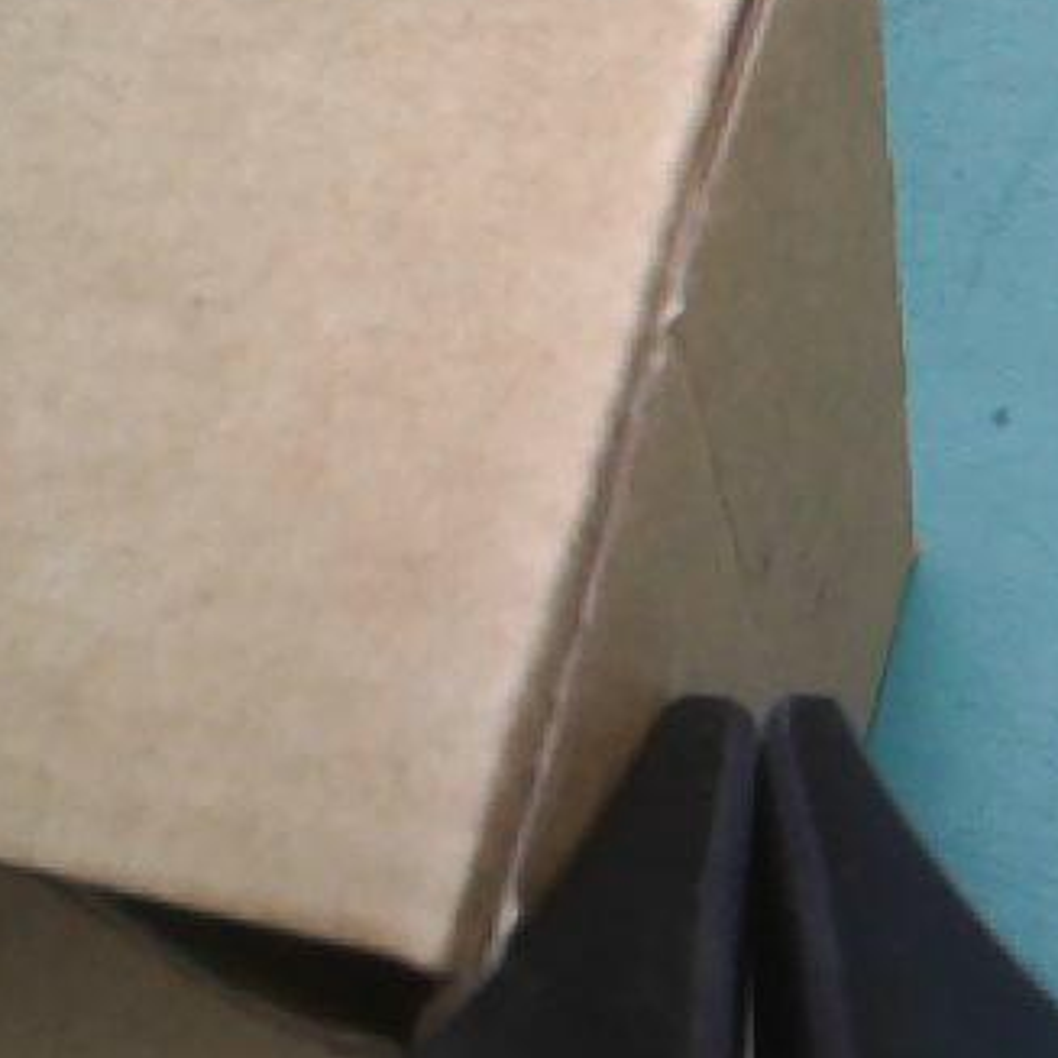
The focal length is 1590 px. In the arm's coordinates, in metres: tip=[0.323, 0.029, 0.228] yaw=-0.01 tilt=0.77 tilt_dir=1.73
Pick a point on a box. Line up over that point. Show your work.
Box: pixel (302, 354)
Going straight down, the gripper lands at: (872, 951)
Error right in the picture ≈ -0.023 m
Error up in the picture ≈ 0.022 m
Picture right, in the arm's axes = (cos(yaw), sin(yaw)) = (cos(-0.01), sin(-0.01)) = (1.000, -0.010)
Picture up, in the arm's axes = (-sin(yaw), cos(yaw)) = (0.010, 1.000)
Move = error right × picture right + error up × picture up = -0.023 × (1.000, -0.010) + 0.022 × (0.010, 1.000) = (-0.023, 0.022) m
New position = tip + move = (0.323, 0.029) + (-0.023, 0.022) = (0.300, 0.051) m
Distance to move = √((-0.023)² + 0.022²) = 0.032 m
Lined up already (within 0.02 m)? 0.032 ≥ 0.02, so no
